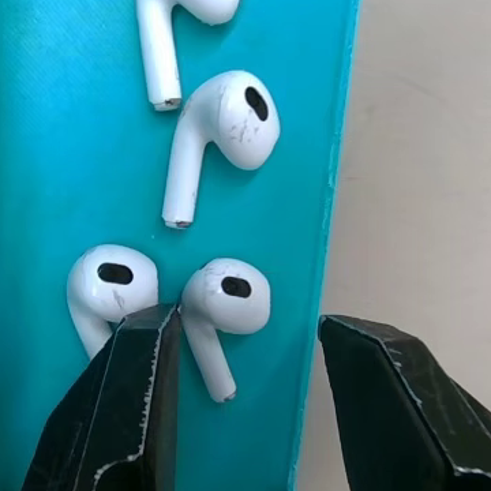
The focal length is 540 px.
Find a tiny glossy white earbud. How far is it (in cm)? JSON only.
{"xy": [113, 278], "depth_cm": 9.6}
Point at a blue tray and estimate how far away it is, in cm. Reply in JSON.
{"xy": [37, 142], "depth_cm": 9.7}
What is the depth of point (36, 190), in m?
0.098
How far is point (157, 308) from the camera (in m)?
0.099
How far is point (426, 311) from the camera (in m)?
0.119
